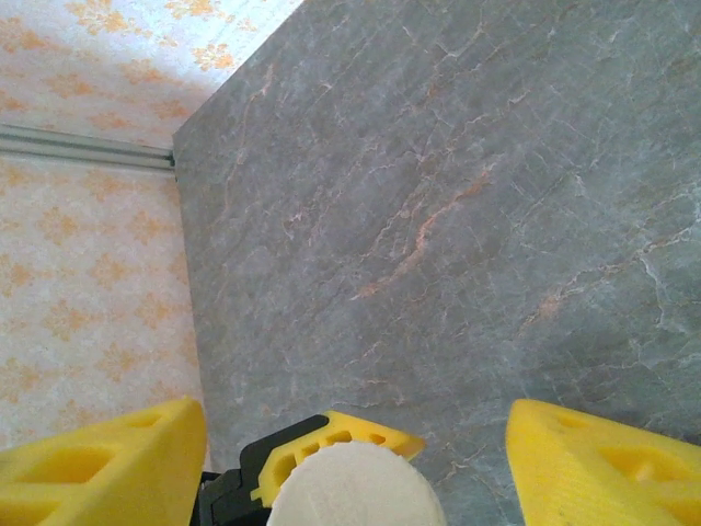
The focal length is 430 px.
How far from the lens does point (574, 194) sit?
0.882 feet

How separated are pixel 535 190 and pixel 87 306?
64.3 centimetres

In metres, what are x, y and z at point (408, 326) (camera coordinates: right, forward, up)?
(0.045, 0.366, -0.057)

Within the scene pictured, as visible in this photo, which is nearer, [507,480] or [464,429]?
[507,480]

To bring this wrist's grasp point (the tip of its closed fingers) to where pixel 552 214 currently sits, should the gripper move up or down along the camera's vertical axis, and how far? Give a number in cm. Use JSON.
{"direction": "up", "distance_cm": 6.5}

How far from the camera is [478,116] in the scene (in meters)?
0.314

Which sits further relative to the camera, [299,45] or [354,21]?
[299,45]

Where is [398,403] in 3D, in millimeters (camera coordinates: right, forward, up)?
(38, 377, -127)

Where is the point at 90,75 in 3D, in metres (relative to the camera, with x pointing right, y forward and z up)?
(-0.324, 0.520, 0.226)

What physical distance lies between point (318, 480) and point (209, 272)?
556mm

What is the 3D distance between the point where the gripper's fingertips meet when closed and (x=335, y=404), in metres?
0.361

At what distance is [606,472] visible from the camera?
0.203ft

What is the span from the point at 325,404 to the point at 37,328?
1.449 ft

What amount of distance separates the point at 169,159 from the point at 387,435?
721mm

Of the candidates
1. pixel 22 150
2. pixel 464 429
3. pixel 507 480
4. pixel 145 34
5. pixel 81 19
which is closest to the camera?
pixel 507 480

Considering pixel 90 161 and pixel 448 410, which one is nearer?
pixel 448 410

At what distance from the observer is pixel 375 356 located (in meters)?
0.395

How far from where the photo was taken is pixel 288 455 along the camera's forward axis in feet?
0.554

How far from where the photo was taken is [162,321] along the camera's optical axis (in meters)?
0.710

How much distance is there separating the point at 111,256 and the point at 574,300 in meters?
0.665

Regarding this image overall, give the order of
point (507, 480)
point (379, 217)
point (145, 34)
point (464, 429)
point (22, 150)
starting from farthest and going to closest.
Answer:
point (22, 150) → point (145, 34) → point (379, 217) → point (464, 429) → point (507, 480)

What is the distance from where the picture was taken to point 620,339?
0.830 ft

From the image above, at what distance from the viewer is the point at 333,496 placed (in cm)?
10.0

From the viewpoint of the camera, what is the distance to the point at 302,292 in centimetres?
46.7

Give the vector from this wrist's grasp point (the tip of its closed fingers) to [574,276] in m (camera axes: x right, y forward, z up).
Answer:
(0.139, 0.177, 0.024)

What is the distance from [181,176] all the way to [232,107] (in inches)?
7.12

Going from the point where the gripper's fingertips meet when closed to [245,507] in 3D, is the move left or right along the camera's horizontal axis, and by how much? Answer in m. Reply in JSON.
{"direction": "left", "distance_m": 0.042}
